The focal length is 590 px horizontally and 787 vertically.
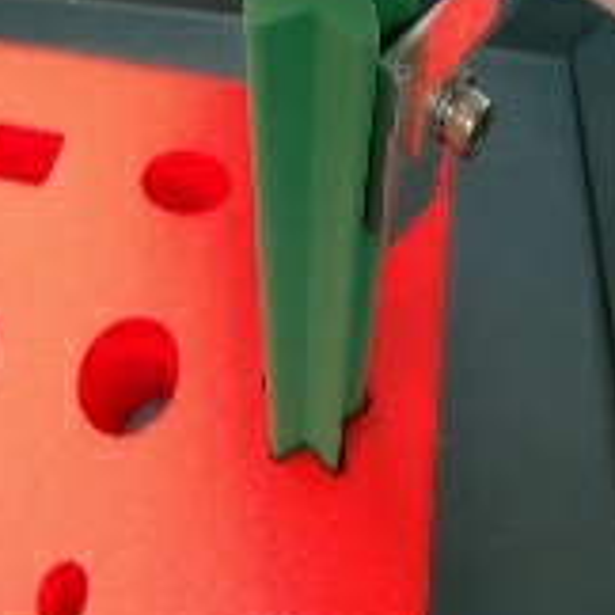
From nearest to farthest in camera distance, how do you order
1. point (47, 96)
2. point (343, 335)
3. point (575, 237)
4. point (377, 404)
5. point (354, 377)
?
1. point (343, 335)
2. point (354, 377)
3. point (377, 404)
4. point (47, 96)
5. point (575, 237)

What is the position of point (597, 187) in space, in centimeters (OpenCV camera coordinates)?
(14.9, -4.6, 29.5)

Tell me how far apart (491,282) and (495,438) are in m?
0.06

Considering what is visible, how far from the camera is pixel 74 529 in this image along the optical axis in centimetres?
18.6

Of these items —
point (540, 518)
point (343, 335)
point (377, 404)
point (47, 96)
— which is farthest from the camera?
point (47, 96)

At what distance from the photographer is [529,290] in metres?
0.28

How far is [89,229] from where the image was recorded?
23.5cm

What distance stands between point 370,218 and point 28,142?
0.19m

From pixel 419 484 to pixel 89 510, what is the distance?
10.4cm

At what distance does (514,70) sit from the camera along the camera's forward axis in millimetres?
343

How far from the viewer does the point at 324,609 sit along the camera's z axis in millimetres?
175

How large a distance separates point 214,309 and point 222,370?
0.02 metres

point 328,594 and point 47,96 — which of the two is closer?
point 328,594

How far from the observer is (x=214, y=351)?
212mm

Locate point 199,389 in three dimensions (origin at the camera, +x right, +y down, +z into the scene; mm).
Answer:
(-37, 21, 206)

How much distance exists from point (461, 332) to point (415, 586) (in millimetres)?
114

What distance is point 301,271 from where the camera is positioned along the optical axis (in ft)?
0.49

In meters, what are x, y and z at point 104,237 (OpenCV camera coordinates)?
(-0.079, -0.021, 0.233)

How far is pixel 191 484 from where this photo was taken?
0.19 m

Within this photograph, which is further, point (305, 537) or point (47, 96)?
point (47, 96)

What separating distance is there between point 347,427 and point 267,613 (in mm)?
50

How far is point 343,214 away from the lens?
0.14m

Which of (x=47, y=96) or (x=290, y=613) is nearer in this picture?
(x=290, y=613)
